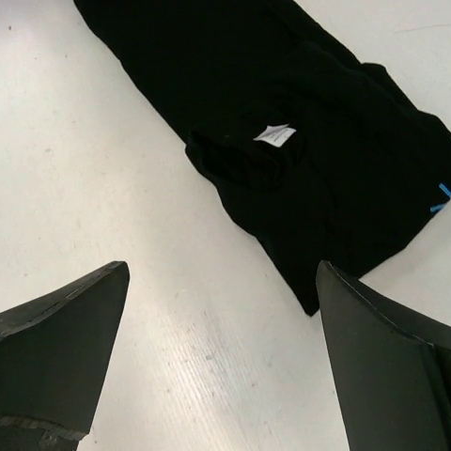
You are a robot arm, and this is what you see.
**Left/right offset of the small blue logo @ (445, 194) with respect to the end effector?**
right: 17.4 cm

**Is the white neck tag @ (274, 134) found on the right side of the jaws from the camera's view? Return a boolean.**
true

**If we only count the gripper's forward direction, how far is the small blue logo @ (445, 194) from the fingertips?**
around 12.8 cm

